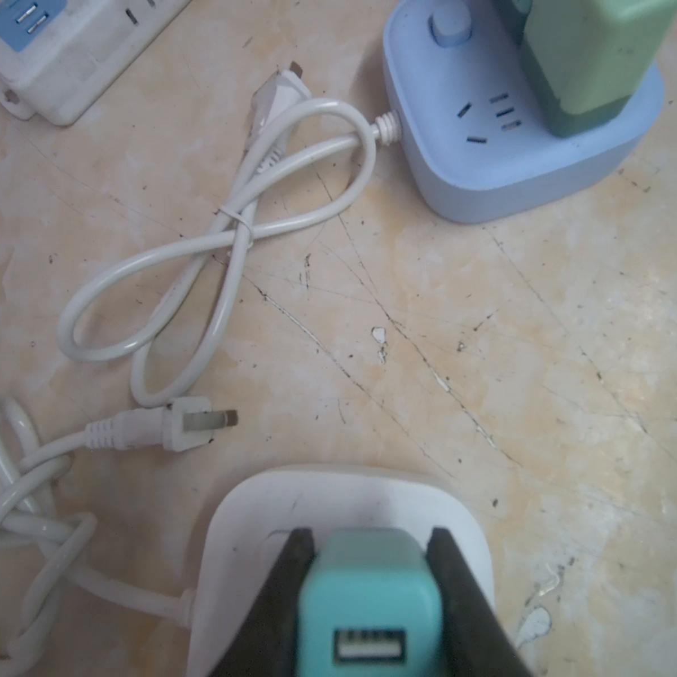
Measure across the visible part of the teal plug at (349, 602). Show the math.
Real size ≈ 2.5 cm
Edges: (299, 602), (441, 602)
Apparent size = 441 - 299 = 142 px
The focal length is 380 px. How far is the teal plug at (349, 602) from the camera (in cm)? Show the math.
Depth = focal length · real size / apparent size = 380 · 2.5 / 142 = 6.7 cm
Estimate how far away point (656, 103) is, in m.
0.14
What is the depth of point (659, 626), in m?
0.14
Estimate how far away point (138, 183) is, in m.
0.20
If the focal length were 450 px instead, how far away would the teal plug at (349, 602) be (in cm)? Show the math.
Depth = focal length · real size / apparent size = 450 · 2.5 / 142 = 7.9 cm
